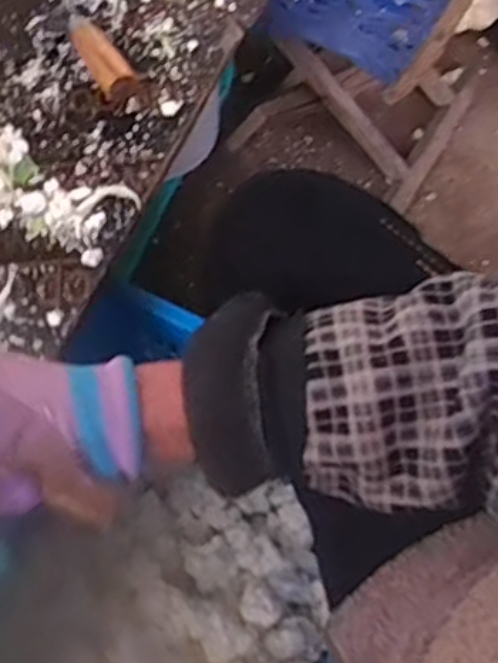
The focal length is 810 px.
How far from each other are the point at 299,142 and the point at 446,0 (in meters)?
0.315

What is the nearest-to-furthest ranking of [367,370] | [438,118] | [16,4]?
[367,370] → [16,4] → [438,118]

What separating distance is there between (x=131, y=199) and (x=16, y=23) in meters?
0.257

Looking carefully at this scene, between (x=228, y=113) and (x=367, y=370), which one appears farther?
(x=228, y=113)

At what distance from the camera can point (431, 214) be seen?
112.2 cm

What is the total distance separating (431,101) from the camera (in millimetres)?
1161

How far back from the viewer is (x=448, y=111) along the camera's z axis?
116.2cm

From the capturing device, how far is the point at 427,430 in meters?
0.438

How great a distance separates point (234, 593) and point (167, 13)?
0.577 meters

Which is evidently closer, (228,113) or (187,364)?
(187,364)

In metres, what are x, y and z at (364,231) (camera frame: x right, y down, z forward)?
(0.082, -0.072, 0.567)

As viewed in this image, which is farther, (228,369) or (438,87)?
(438,87)

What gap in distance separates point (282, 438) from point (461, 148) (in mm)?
830

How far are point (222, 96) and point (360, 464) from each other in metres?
0.804

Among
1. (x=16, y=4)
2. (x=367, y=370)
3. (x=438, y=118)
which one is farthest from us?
(x=438, y=118)

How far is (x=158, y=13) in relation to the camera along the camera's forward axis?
0.778m

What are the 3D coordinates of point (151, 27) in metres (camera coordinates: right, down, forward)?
(-0.098, -0.303, 0.766)

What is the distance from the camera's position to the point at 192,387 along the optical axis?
1.437 ft

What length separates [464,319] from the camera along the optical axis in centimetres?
42.9

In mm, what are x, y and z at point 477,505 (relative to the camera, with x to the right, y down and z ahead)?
(121, 89, 453)

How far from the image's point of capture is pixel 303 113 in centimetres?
116.1

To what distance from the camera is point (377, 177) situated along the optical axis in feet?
3.747

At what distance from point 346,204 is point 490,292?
17.1 cm
